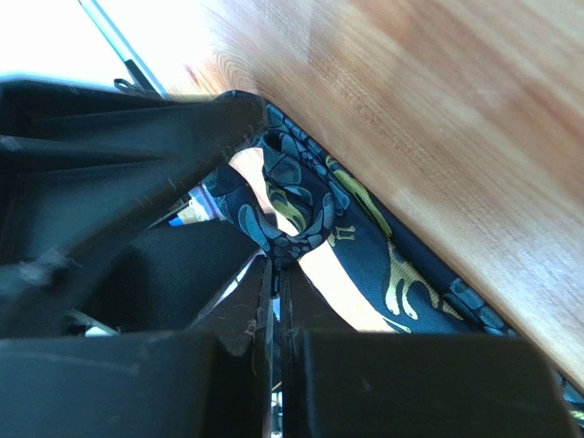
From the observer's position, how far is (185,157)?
115mm

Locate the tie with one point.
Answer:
(371,247)

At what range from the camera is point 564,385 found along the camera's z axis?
0.104m

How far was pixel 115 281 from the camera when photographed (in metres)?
0.178

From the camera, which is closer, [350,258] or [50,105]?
[50,105]

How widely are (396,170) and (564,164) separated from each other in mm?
49

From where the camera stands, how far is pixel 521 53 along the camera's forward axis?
0.062m

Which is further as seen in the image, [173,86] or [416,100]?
[173,86]

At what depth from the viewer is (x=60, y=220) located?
0.104 metres

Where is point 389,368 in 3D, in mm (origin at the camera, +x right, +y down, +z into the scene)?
(8, 12, 32)

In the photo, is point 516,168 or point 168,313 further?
point 168,313

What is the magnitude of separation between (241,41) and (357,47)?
75 mm

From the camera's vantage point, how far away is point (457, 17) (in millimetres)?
68

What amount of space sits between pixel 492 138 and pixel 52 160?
0.113 m

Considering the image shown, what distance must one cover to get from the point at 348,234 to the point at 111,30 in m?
0.483

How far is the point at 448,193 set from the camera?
0.100 m

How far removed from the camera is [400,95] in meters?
0.093

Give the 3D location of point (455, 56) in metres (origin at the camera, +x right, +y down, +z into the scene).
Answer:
(0.030, -0.030, 0.073)
